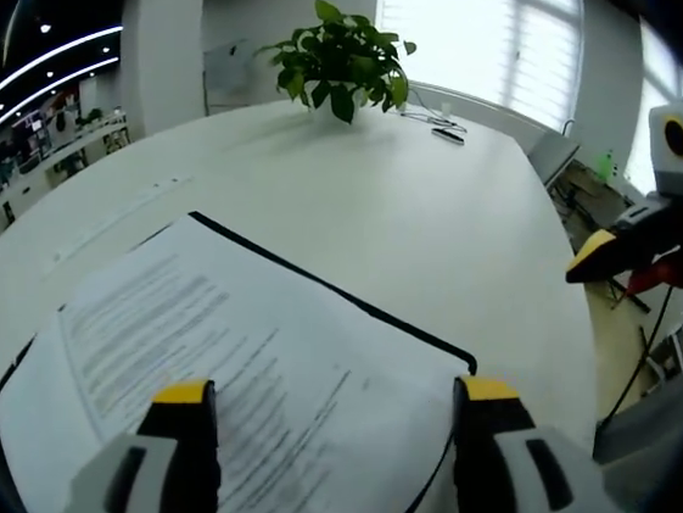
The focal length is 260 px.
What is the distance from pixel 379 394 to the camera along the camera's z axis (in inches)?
4.90

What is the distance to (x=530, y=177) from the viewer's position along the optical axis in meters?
0.542

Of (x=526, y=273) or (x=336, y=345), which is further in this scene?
(x=526, y=273)

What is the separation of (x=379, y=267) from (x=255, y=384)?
13.9 cm

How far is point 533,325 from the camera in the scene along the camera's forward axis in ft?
0.578

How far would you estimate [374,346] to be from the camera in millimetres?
148

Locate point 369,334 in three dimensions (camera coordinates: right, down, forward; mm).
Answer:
(18, 49, 155)

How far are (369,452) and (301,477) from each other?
0.118ft

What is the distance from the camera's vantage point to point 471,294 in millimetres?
202

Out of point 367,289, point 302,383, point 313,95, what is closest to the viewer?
point 302,383

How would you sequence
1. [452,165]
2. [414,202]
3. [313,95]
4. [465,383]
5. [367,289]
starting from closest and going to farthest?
[465,383]
[367,289]
[414,202]
[452,165]
[313,95]

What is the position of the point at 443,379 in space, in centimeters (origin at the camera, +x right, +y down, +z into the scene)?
(6.1, 7.3, 13.2)

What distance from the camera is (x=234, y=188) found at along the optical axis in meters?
0.318

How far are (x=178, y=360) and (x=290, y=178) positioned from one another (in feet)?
0.923

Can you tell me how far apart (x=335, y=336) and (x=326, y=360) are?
0.055ft

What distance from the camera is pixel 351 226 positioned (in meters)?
0.264

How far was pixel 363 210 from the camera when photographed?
291 millimetres

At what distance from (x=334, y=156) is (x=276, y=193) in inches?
6.53

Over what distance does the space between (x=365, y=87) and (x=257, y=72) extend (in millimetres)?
2502

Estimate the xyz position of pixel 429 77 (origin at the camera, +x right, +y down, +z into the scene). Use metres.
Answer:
(0.741, -1.501, 1.675)

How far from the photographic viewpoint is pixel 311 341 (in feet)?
0.487

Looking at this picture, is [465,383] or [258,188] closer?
[465,383]

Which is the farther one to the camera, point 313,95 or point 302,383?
point 313,95
